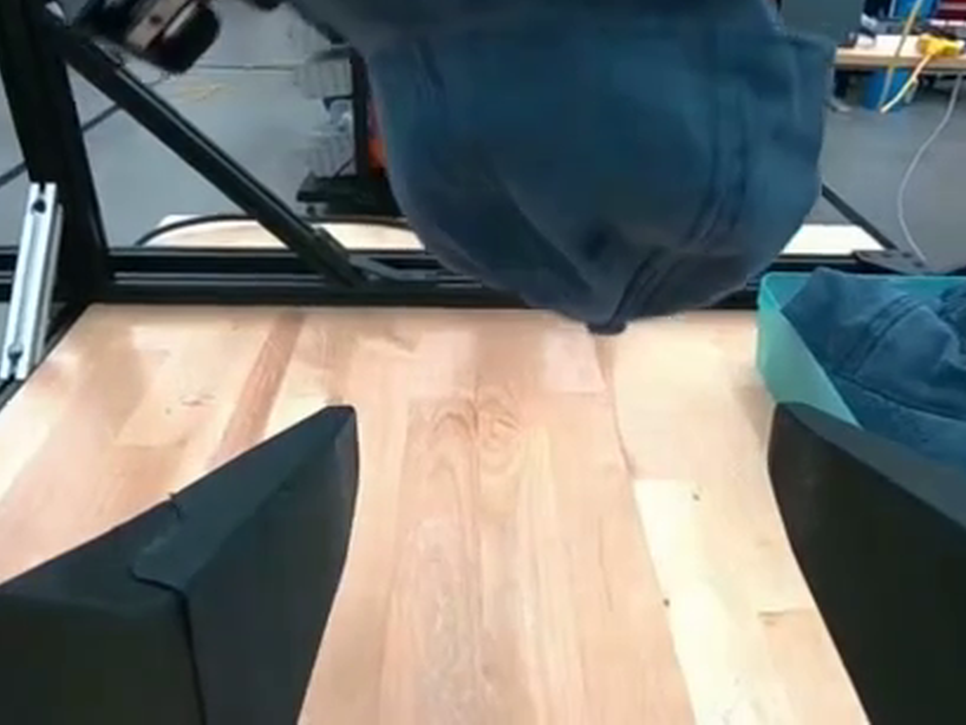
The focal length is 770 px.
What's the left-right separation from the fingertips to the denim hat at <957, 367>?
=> 254 millimeters to the right or so.
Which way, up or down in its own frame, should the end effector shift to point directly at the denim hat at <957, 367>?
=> You'd move down.
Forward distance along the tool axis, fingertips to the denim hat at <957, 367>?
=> Close to 292 millimeters.
